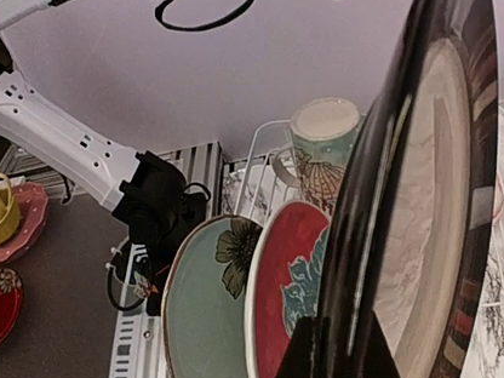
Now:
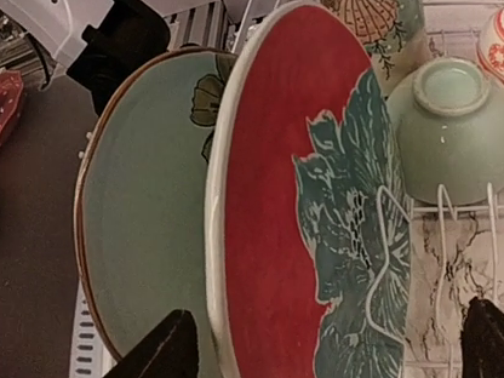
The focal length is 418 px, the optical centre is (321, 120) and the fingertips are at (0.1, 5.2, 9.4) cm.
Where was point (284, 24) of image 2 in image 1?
[281, 217]
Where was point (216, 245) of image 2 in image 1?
[251, 346]
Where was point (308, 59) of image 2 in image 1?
[288, 235]
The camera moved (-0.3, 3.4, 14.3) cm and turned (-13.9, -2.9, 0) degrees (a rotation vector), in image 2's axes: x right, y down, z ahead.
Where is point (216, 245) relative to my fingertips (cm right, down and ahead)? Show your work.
Match in image 1: (251, 346)
Lens distortion: too large to triangulate
Depth by eye ≈ 9.3 cm
Right of the camera ≈ -2.5 cm
Down from the camera ≈ 2.9 cm
From the fingertips = (right, down, depth) − fingertips = (-2.5, 2.9, 9.3) − (0.1, 5.2, 9.4) = (-2.6, -2.3, -0.1) cm
Would closing now pinch that exact spot? no
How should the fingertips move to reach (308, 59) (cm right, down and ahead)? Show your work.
Match in image 1: (288, 235)
Lens distortion: small
With the camera's turn undone = (288, 235) rotated by (13.9, 2.9, 0) degrees = (310, 131)
Parallax in y = 131 − 59 = 72 px
Pixels from centre = 131 − 120 = 11 px
Depth = (focal length × move down − pixels from centre × move ahead) / parallax = (418 × 3.4 − 11 × 14.3) / 72 = (1421.2 − 157.3) / 72 = 1263.9 / 72 = 17.6 cm
Right of the camera = (x − centre x) × depth / focal length = (308 − 321) × 17.6 / 418 = -0.5 cm
Down from the camera = (y − centre y) × depth / focal length = (59 − 120) × 17.6 / 418 = -2.6 cm
From the fingertips = (right, down, depth) − fingertips = (-0.5, -2.6, 17.6) − (0.1, 5.2, 9.4) = (-0.6, -7.8, 8.2) cm
Would closing now pinch that exact spot? no
